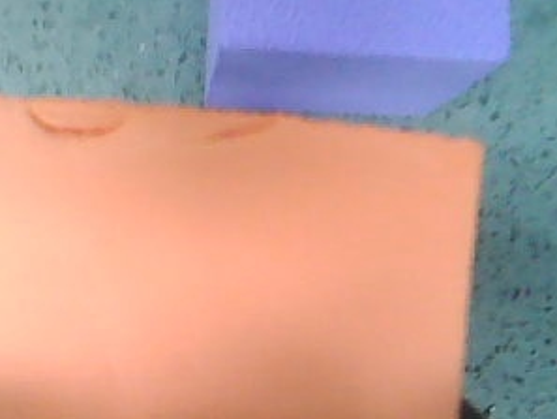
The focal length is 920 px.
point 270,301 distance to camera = 0.096 meters
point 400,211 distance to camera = 0.098 meters
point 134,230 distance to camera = 0.096 meters
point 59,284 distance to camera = 0.095 meters
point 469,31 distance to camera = 0.197 meters
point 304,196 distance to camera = 0.097 meters
